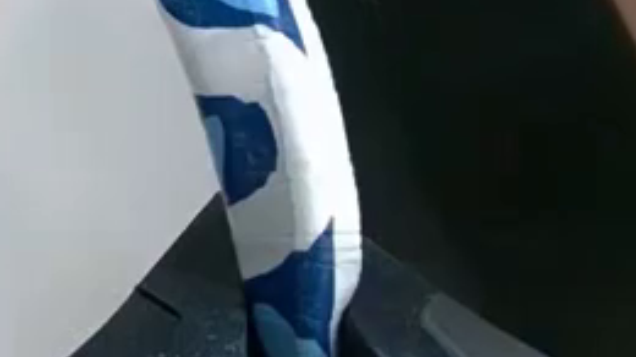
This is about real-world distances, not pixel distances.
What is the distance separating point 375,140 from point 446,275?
56 millimetres

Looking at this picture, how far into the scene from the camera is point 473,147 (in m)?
0.313

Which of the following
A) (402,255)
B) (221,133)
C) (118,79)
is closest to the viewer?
(221,133)

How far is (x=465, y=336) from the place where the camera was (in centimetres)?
7.1

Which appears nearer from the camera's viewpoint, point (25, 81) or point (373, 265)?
point (373, 265)

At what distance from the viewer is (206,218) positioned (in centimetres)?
9.2

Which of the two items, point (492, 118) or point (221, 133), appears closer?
point (221, 133)

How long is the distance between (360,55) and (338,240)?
0.800ft

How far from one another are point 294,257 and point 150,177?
0.216 ft

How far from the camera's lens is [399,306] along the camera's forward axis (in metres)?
0.076

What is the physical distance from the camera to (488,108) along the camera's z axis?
0.314 meters

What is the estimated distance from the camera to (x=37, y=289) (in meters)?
0.147

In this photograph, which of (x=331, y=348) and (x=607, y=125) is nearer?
(x=331, y=348)

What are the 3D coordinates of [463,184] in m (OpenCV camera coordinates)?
(0.053, 0.002, 0.312)

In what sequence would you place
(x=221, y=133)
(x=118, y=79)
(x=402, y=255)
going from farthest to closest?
(x=402, y=255), (x=118, y=79), (x=221, y=133)

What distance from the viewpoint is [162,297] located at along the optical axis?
73mm

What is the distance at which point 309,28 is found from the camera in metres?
0.079

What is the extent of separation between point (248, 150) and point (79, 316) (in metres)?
0.082

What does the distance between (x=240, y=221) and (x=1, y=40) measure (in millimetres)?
91

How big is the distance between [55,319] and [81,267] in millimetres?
11

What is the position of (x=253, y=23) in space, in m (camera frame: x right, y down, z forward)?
(-0.006, -0.015, 0.075)

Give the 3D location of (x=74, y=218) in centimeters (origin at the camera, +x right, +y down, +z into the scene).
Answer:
(-4.5, 0.8, 14.3)

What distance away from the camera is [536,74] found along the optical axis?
316mm
